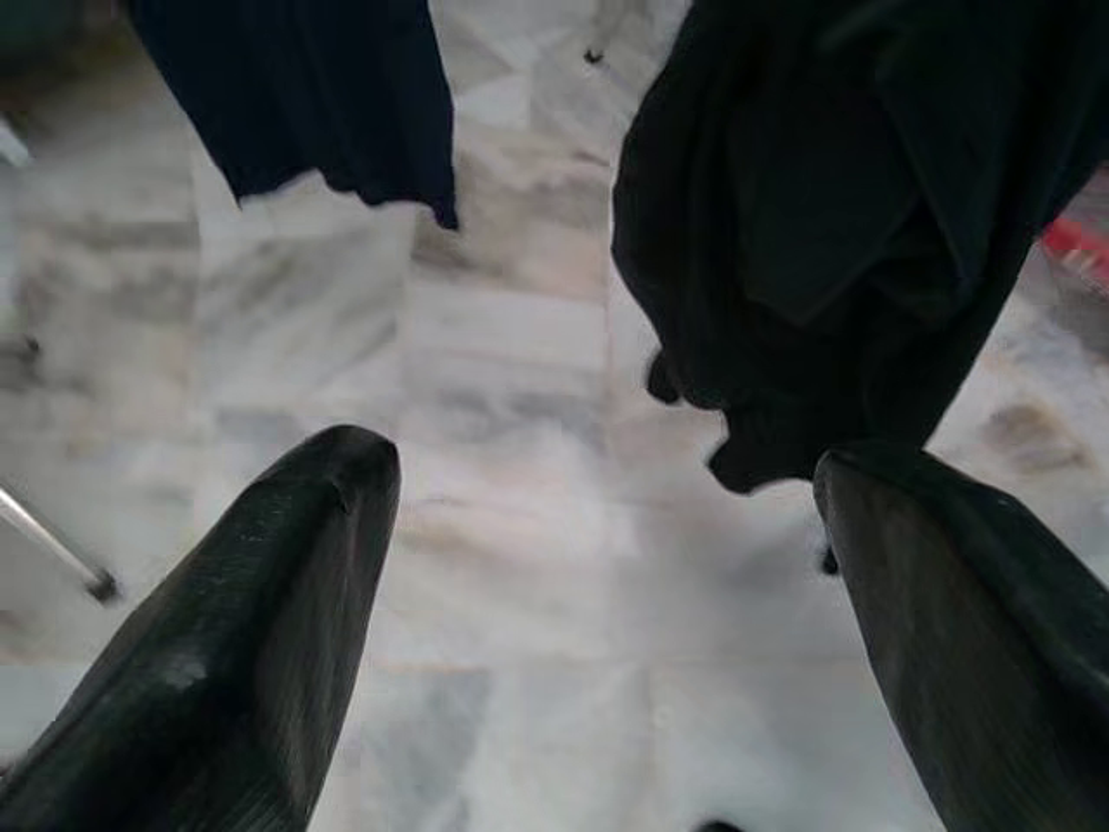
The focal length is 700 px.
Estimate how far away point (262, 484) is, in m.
0.074
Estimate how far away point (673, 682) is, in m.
0.781
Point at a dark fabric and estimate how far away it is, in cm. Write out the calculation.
Position in the image: (749, 247)
Opposite edges: (614, 246), (1028, 246)
Apparent size = 1028 - 614 = 414 px
Physical size ≈ 18.1 cm
Distance from the camera = focal length * physical size / apparent size = 700 * 18.1 / 414 = 30.6 cm
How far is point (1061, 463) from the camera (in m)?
0.890
